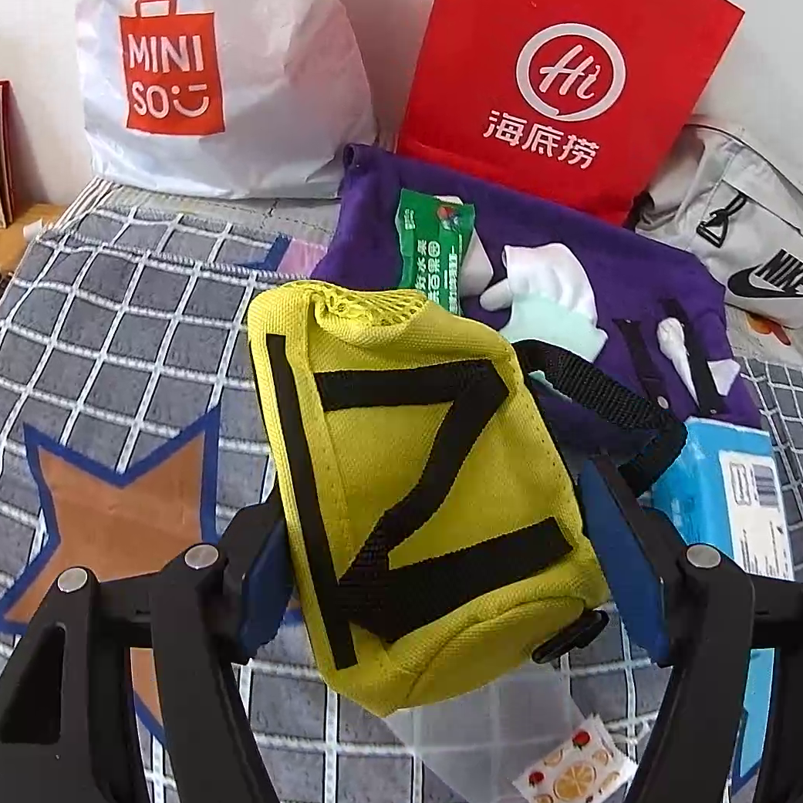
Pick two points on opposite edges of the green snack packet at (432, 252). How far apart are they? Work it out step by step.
Actual span ≈ 4.3 cm
Endpoints: (400, 247), (464, 257)
Span in the image = √((464 − 400)² + (257 − 247)²) = 65 px
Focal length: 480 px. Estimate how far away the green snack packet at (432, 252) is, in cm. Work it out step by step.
Depth = focal length × actual span / span in the image = 480 × 4.3 / 65 = 31.8 cm
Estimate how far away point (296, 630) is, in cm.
19.4
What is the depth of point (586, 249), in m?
0.422
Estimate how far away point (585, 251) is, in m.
0.422
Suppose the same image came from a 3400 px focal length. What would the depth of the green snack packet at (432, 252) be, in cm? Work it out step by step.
Depth = focal length × actual span / span in the image = 3400 × 4.3 / 65 = 224.9 cm
